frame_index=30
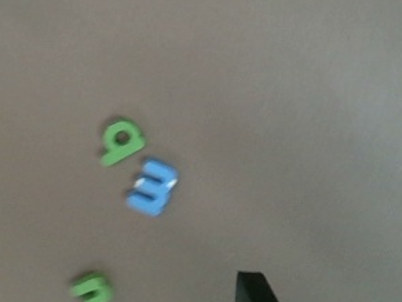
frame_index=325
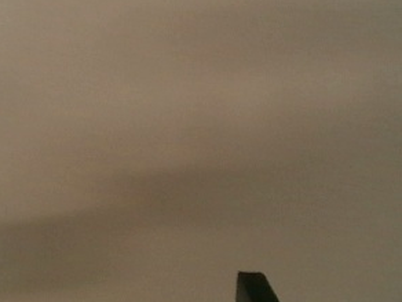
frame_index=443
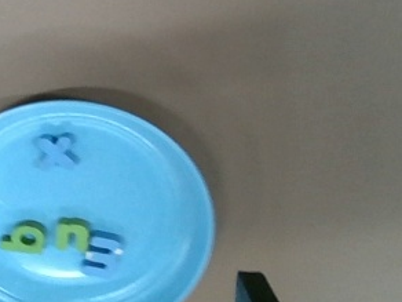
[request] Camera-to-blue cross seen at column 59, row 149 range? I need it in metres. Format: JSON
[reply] {"answer_m": 0.353}
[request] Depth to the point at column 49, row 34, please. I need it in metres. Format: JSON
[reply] {"answer_m": 0.327}
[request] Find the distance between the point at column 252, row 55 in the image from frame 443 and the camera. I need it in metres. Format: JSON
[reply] {"answer_m": 0.358}
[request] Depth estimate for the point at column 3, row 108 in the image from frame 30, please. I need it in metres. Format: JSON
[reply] {"answer_m": 0.347}
